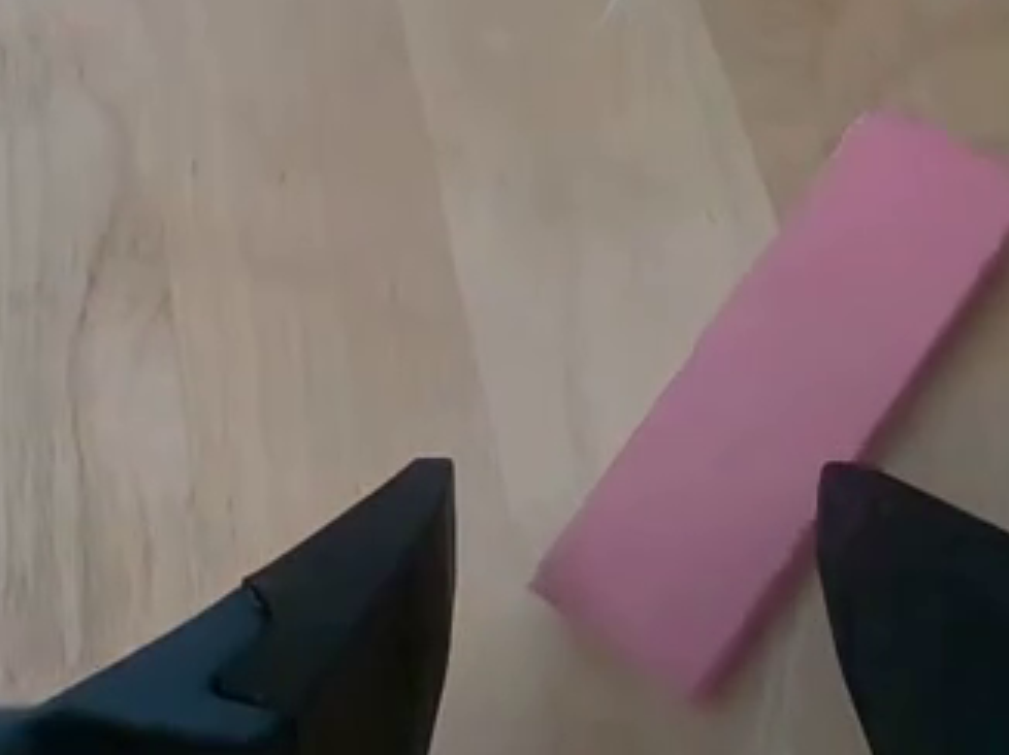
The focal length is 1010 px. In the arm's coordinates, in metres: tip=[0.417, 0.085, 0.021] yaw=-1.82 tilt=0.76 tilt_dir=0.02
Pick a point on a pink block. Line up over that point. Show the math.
Pink block: pixel (793, 391)
Where the gripper would land: (660, 536)
Gap right in the image ≈ 0.017 m
Gap up in the image ≈ 0.016 m
Image right, in the arm's axes = (cos(yaw), sin(yaw)) = (cos(-1.82), sin(-1.82)) = (-0.247, -0.969)
Image up, in the arm's axes = (-sin(yaw), cos(yaw)) = (0.969, -0.247)
Move = gap right × image right + gap up × image up = 0.017 × (-0.247, -0.969) + 0.016 × (0.969, -0.247) = (0.011, -0.020) m
Goal = tip + move = (0.417, 0.085) + (0.011, -0.020) = (0.428, 0.065) m
Distance to move = √(0.011² + (-0.020)²) = 0.023 m
Lined up before moving (within 0.02 m)? 0.023 ≥ 0.02, so no
